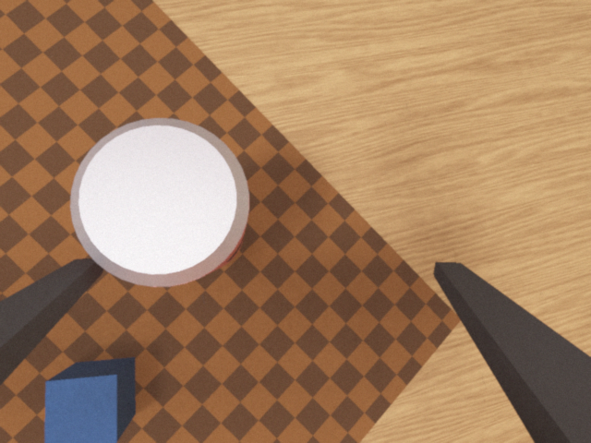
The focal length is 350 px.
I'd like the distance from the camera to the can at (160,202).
10.6 cm

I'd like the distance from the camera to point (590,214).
28.9 cm

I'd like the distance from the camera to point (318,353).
24.1 cm

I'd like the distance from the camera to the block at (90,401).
18.6 cm

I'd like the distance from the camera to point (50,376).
21.5 cm

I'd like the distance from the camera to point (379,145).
26.7 cm

